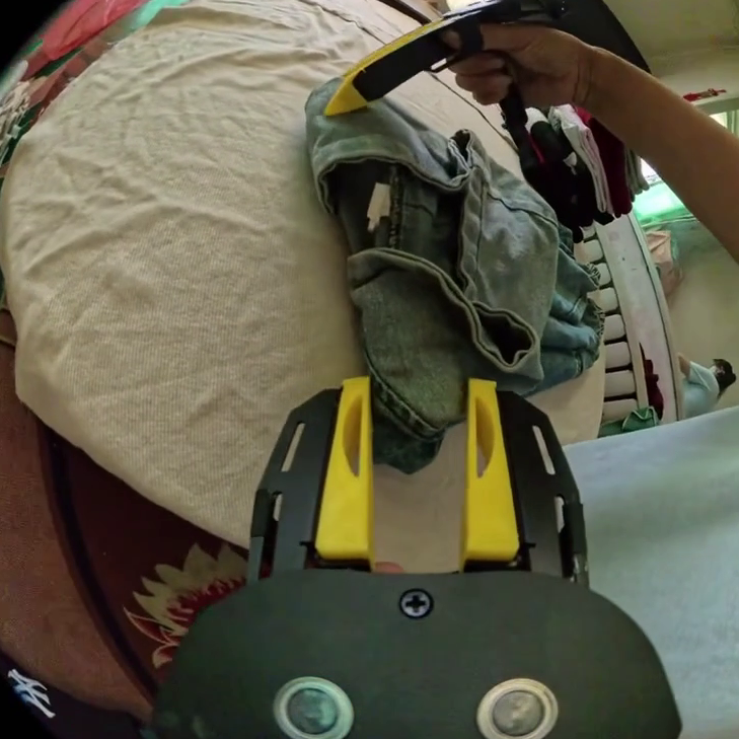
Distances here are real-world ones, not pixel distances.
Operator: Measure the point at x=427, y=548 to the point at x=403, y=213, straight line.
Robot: 0.285 meters
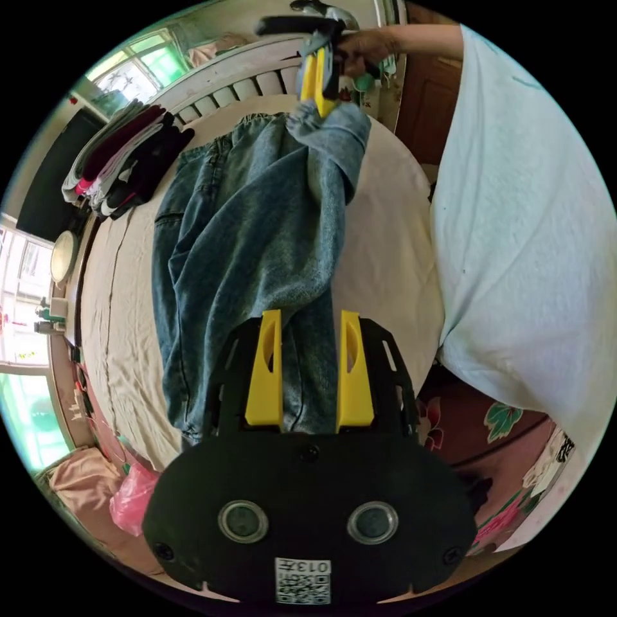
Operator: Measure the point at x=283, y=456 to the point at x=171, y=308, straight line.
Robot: 0.337 meters
